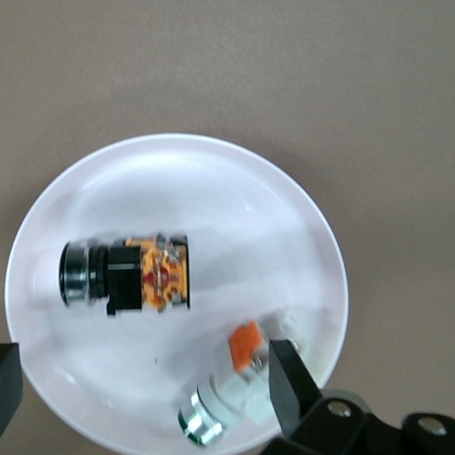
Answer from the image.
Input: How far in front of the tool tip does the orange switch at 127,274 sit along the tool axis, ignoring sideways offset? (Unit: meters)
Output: 0.051
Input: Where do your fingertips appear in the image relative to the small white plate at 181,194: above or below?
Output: below
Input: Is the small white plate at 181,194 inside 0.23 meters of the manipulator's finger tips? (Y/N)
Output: Y
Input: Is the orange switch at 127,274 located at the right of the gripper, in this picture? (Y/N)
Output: N
